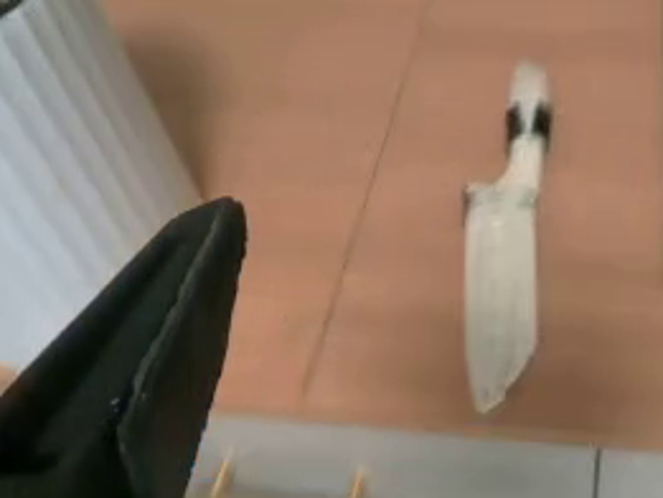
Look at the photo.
(1) what depth is the knife at pixel (504, 262) at
(in mm) Return JSON.
Solution: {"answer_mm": 480}
(2) Can you tell how far pixel (227, 166) is from the camera in mm? Return JSON.
Solution: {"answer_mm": 594}
(3) I need to know if pixel (458, 280) is closer than 200mm to the camera. Return JSON.
Solution: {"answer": false}
(4) So how far away from us is pixel (313, 247) in this picture in mm? Return JSON.
Solution: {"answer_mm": 534}
(5) Quick one: depth of pixel (552, 359) in mm? Return JSON.
Solution: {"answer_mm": 449}
(6) Find the depth of pixel (26, 184). (in mm) Return JSON.
Solution: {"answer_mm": 419}
